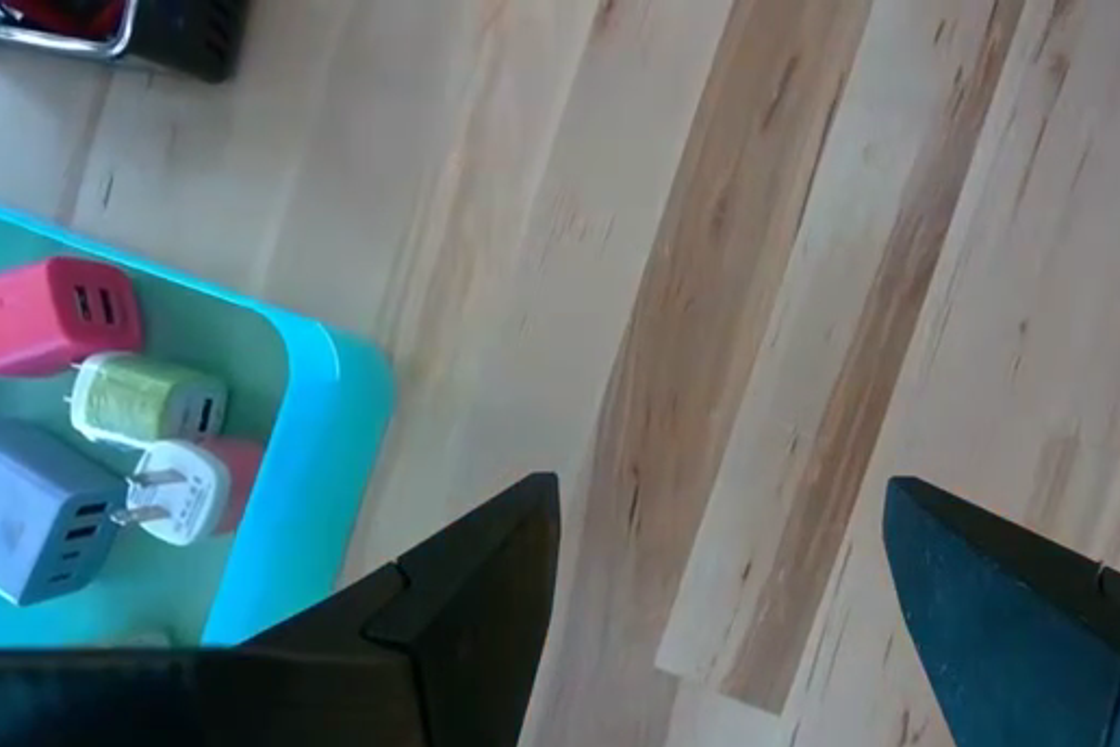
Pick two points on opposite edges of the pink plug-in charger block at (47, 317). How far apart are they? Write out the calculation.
Physical size ≈ 3.7 cm
Edge pixels: (31, 264), (63, 370)
Apparent size = sqrt((63 - 31)^2 + (370 - 264)^2) = 111 px
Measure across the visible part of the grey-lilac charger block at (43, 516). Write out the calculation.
Physical size ≈ 6.1 cm
Edge pixels: (43, 431), (43, 600)
Apparent size = 600 - 431 = 169 px
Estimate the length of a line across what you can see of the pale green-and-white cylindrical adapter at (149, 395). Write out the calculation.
Physical size ≈ 3.0 cm
Edge pixels: (140, 447), (156, 359)
Apparent size = sqrt((156 - 140)^2 + (447 - 359)^2) = 89 px
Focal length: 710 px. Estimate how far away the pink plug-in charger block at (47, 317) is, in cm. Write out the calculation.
Distance = focal length * physical size / apparent size = 710 * 3.7 / 111 = 23.7 cm
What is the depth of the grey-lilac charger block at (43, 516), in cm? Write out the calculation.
Distance = focal length * physical size / apparent size = 710 * 6.1 / 169 = 25.6 cm
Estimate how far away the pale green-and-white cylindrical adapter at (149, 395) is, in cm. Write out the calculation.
Distance = focal length * physical size / apparent size = 710 * 3.0 / 89 = 23.9 cm
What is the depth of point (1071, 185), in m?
0.214
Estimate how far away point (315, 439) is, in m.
0.202
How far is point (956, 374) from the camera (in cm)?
21.9
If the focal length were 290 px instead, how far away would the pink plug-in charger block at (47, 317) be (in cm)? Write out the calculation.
Distance = focal length * physical size / apparent size = 290 * 3.7 / 111 = 9.7 cm
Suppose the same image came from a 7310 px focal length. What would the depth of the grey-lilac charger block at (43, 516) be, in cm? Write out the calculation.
Distance = focal length * physical size / apparent size = 7310 * 6.1 / 169 = 263.9 cm
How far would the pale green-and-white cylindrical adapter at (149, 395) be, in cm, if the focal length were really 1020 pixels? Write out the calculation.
Distance = focal length * physical size / apparent size = 1020 * 3.0 / 89 = 34.4 cm
